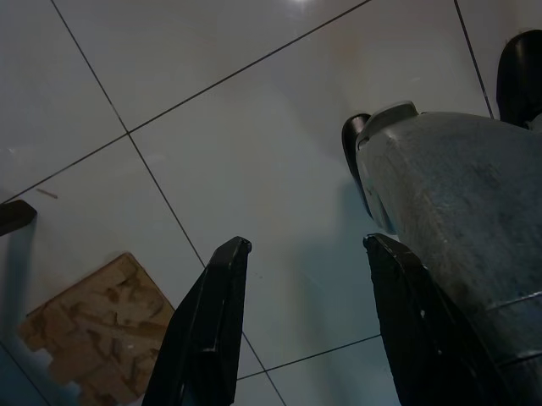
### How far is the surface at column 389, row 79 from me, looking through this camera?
55.3cm

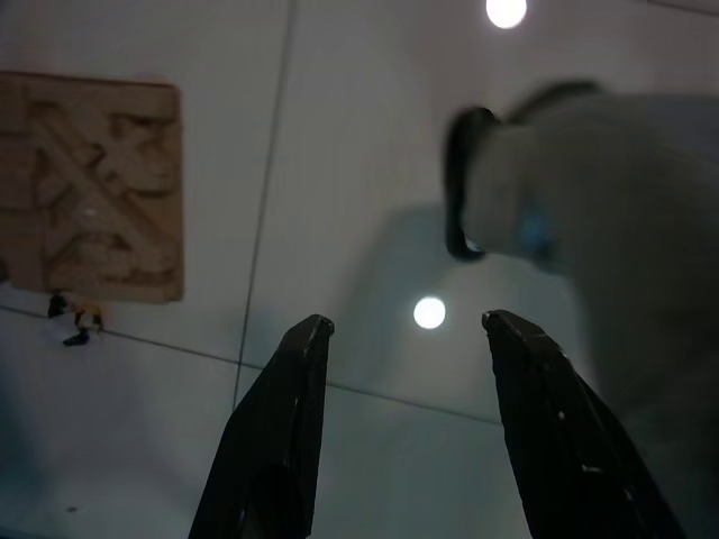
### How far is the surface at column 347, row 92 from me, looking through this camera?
56.0cm

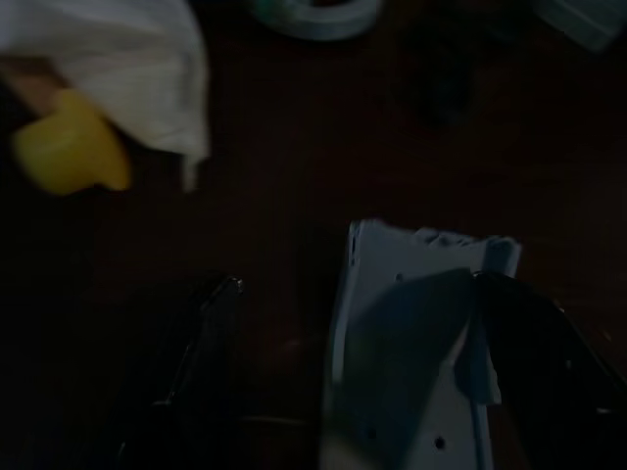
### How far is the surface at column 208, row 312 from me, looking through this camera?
8.1cm

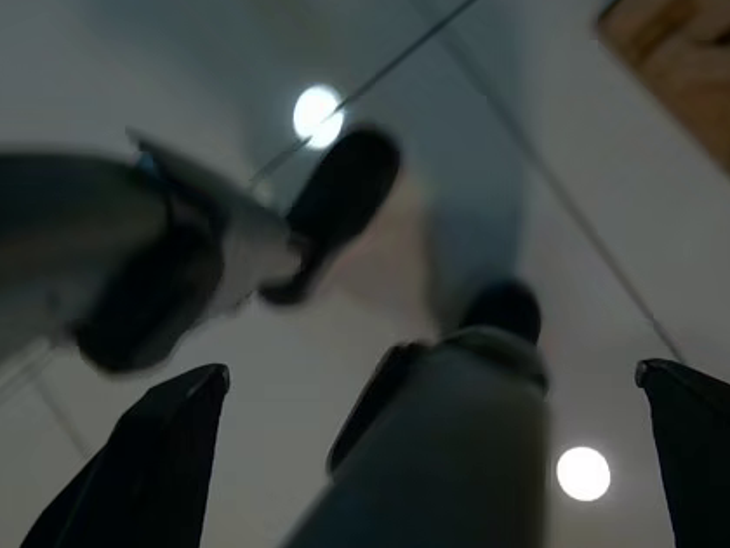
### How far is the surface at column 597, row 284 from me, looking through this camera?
59.2cm

